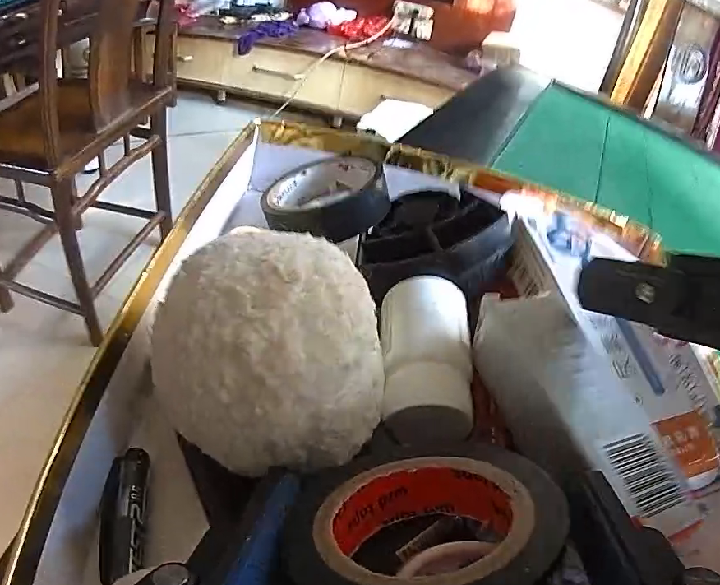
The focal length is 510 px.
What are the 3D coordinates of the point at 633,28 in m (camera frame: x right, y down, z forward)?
(0.562, -0.604, 0.883)

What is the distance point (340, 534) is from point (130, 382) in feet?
0.285

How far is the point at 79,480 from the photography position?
0.115 m

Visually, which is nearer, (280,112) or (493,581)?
(493,581)

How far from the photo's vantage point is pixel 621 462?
11.1cm

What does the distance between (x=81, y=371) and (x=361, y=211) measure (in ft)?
3.512

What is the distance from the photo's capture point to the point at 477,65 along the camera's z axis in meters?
1.893

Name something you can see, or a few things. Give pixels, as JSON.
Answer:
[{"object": "red core", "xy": [427, 545]}]

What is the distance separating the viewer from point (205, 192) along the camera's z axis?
0.196m

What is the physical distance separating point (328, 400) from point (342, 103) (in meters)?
2.053

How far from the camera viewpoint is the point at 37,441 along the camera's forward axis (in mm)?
890

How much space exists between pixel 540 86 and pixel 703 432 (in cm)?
54.2

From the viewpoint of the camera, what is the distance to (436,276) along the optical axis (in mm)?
187

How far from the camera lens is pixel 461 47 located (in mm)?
2066

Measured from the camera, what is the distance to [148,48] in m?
1.998

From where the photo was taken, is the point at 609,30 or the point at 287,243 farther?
the point at 609,30

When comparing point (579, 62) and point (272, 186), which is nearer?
point (272, 186)

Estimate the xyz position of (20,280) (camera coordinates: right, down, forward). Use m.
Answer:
(-0.968, -0.068, 1.205)
